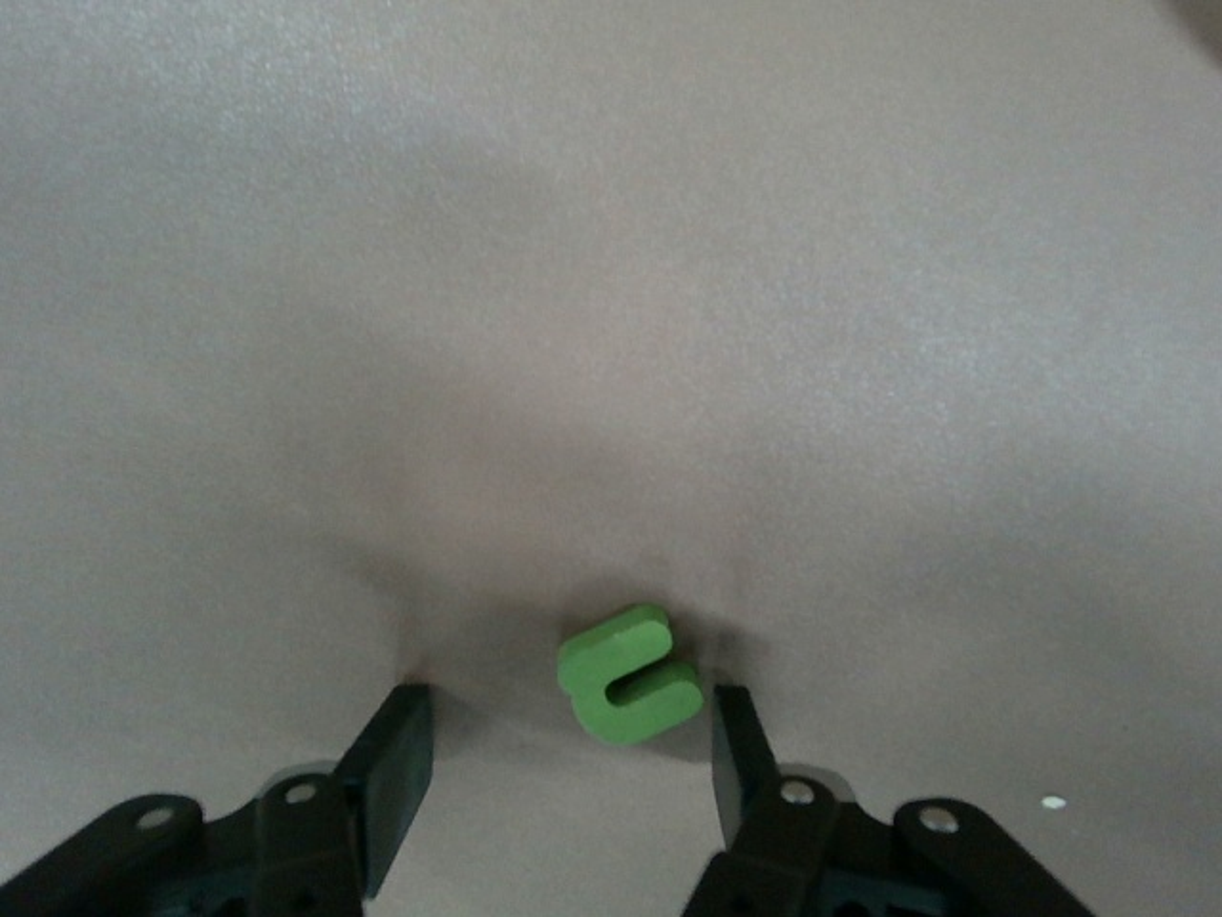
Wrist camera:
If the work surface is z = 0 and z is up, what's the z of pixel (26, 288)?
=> ~0 millimeters
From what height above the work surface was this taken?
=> ~139 millimeters
